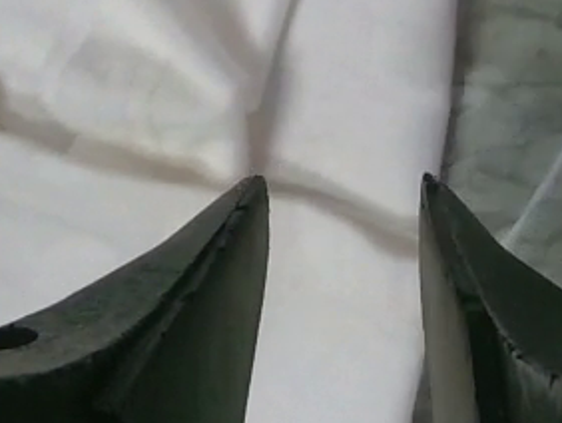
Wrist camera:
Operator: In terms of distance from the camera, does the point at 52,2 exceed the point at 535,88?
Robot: yes
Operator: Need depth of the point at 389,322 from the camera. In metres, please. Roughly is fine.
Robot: Close to 0.22 metres.
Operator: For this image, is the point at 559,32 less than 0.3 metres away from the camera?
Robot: yes
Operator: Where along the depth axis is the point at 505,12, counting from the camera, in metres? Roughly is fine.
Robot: Estimated at 0.17 metres.
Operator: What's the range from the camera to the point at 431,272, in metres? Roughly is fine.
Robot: Approximately 0.12 metres.
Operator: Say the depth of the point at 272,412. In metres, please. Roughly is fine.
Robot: Depth: 0.26 metres.
